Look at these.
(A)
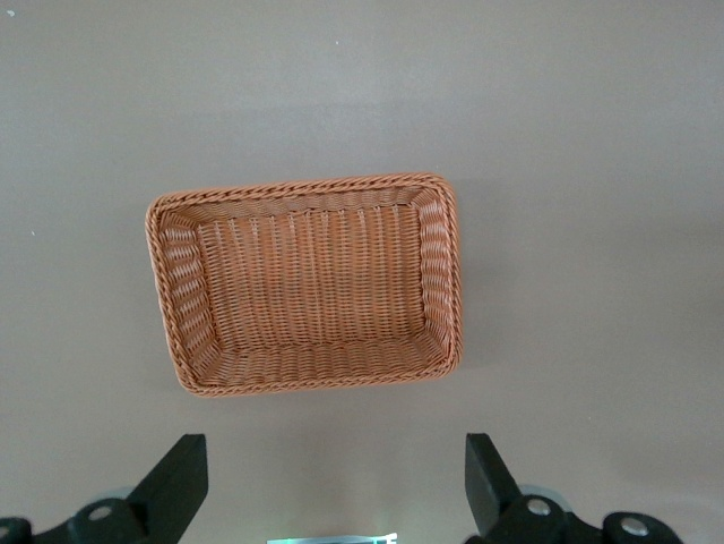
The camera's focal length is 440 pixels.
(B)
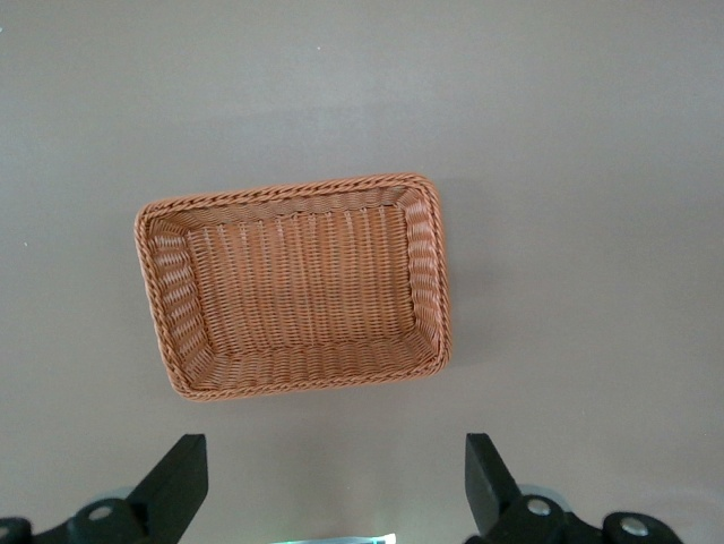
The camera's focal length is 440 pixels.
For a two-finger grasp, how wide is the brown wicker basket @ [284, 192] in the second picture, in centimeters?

24.1

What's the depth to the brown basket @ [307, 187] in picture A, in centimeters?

47.6

